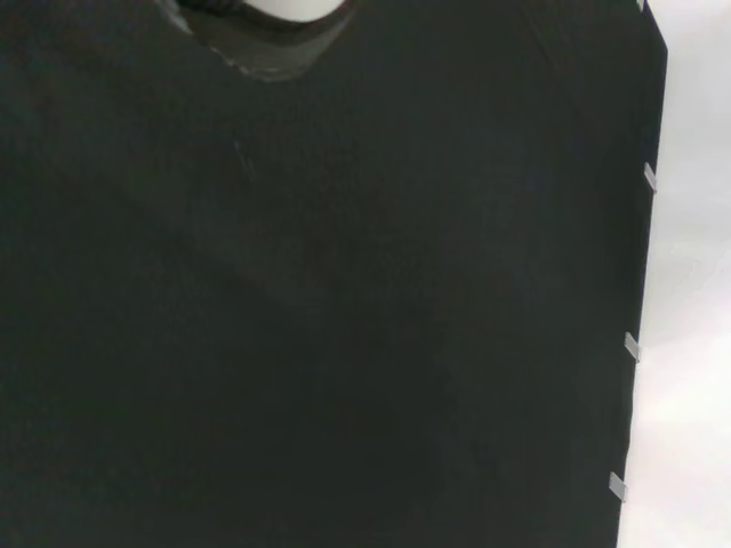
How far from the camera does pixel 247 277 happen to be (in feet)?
1.284

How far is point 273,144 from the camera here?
416mm

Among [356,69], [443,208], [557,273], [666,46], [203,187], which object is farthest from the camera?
[666,46]

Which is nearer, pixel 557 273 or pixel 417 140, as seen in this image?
pixel 417 140

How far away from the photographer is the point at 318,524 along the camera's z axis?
419mm

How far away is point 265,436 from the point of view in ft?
1.286

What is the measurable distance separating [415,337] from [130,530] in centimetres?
24.6

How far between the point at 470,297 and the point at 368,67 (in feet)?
0.663

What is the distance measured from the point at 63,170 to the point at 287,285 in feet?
0.472

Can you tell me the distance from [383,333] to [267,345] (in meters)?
0.108

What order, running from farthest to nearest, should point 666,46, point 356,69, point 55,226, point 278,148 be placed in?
1. point 666,46
2. point 356,69
3. point 278,148
4. point 55,226

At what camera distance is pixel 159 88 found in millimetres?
358

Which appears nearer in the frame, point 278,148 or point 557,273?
point 278,148

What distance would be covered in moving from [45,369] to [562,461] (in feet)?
1.716

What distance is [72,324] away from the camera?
0.312 meters

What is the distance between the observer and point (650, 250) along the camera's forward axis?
3.032ft

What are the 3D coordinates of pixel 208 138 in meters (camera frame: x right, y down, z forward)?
(-0.087, -0.074, 0.379)

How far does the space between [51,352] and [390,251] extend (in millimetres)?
251

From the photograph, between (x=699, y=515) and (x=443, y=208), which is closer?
(x=443, y=208)

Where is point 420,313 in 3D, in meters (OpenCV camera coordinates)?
(0.039, 0.029, 0.520)

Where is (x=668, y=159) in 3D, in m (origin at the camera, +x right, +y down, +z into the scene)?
(0.412, -0.160, 0.968)

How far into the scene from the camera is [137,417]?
1.090ft

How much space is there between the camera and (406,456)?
19.34 inches
